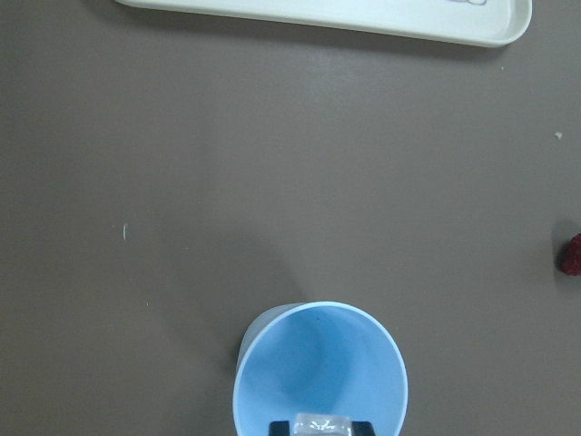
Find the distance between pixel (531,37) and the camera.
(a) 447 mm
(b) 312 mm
b
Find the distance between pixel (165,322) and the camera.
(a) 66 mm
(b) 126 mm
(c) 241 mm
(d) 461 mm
c
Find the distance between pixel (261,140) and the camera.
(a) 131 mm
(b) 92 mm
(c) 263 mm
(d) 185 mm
c
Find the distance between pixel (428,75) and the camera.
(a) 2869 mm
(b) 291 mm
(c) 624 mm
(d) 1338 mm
b
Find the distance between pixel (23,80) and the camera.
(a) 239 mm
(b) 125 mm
a
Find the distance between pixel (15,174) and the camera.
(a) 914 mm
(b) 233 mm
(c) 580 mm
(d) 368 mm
b
